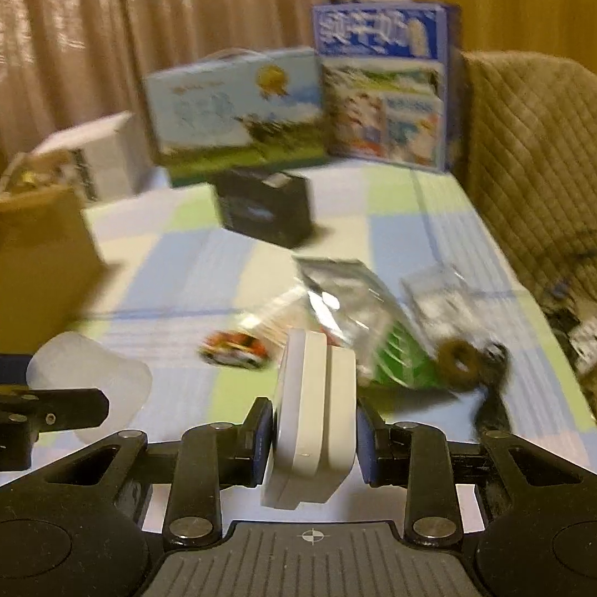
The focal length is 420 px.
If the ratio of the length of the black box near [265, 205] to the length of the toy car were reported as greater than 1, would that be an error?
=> No.
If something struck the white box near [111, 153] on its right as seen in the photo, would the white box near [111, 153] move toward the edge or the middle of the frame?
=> The edge.
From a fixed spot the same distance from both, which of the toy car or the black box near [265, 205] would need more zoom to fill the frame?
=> The toy car.
